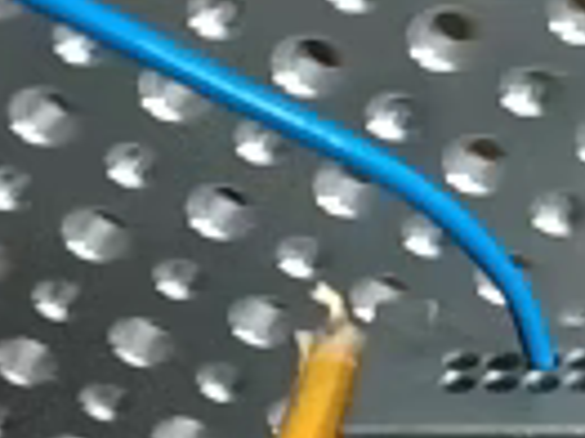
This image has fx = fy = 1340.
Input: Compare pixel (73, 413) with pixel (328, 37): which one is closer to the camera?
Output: pixel (328, 37)
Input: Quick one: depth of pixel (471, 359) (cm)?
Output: 12.3
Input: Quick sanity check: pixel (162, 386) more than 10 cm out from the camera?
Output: Yes
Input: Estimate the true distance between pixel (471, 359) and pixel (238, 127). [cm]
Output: 8.5
